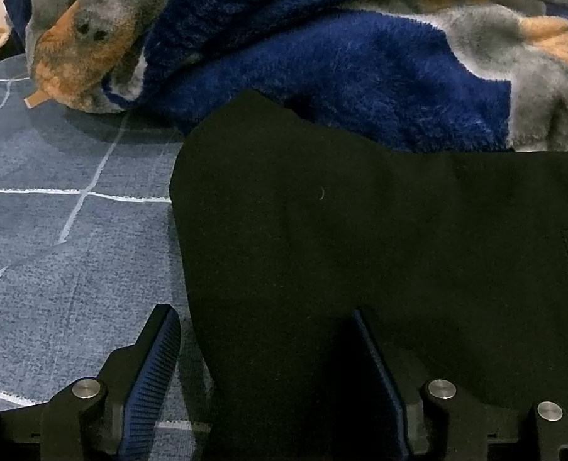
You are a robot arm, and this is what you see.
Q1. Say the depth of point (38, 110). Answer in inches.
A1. 9.1 in from the camera.

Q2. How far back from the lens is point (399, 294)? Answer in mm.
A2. About 129 mm from the camera.

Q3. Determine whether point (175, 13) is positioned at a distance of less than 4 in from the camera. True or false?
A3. false

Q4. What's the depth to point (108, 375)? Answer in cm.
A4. Close to 8.0 cm.

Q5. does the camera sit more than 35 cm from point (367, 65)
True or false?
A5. false

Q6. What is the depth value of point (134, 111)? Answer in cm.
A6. 23.1 cm from the camera.

